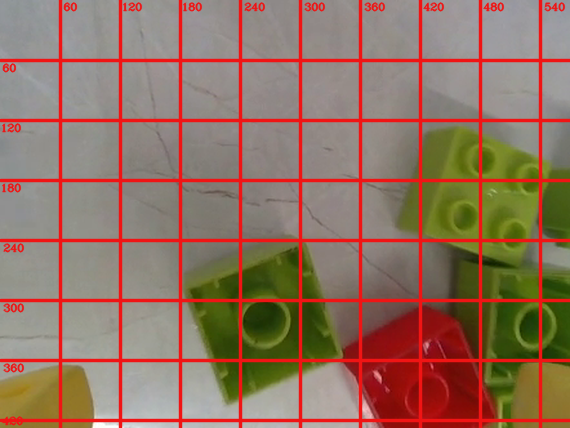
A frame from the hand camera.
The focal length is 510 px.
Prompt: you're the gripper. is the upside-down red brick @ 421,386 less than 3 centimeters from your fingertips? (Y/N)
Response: N

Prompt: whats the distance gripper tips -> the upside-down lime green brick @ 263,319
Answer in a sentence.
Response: Measured from the fingertips, the upside-down lime green brick @ 263,319 is 4.1 centimeters away.

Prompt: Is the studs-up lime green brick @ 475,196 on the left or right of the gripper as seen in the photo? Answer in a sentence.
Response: The lateral correction needed for the studs-up lime green brick @ 475,196 is to the right.

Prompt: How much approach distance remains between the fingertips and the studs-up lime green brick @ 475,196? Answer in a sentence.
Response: Along where the gripper points, the separation between its tips and the studs-up lime green brick @ 475,196 is 5.8 centimeters.

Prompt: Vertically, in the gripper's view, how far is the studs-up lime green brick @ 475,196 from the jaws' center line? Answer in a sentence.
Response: For the arm to point straight at the studs-up lime green brick @ 475,196, its up/down shift in the gripper's own frame is 1.2 centimeters up.

